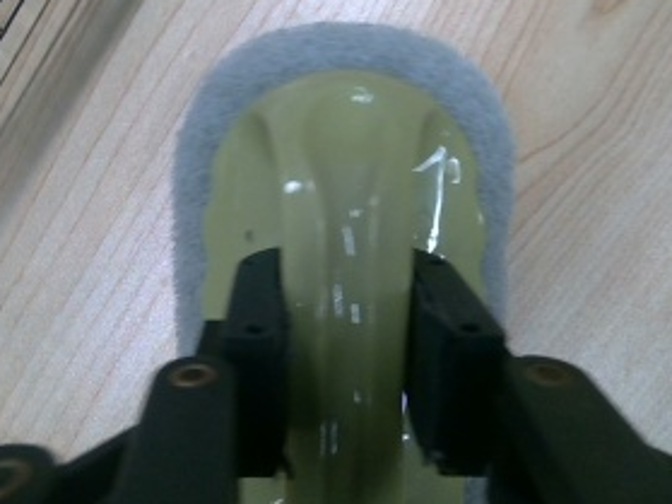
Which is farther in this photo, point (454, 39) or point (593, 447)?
point (454, 39)

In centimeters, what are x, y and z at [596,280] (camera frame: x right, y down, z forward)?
(6.8, 0.8, 14.3)

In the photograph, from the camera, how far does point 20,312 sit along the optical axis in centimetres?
14.2

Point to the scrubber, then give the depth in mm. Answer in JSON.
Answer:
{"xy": [343, 129], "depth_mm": 88}

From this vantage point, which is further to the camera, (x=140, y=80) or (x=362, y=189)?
(x=140, y=80)

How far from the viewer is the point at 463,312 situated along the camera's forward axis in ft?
0.272

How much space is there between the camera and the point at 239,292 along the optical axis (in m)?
0.085

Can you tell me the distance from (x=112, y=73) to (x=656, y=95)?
141 mm

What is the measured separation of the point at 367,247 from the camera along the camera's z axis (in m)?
0.086

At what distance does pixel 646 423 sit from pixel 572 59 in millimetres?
98

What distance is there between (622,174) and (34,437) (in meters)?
0.178

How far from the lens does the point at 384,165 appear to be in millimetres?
88

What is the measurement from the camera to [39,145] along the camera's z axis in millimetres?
139

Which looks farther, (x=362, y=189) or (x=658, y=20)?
(x=658, y=20)

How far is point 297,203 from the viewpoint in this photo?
0.283 ft

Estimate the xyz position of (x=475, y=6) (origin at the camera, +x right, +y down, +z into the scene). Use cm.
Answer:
(3.5, -6.3, 13.9)

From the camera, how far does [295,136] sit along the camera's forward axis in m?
0.087

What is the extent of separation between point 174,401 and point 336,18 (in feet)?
0.365
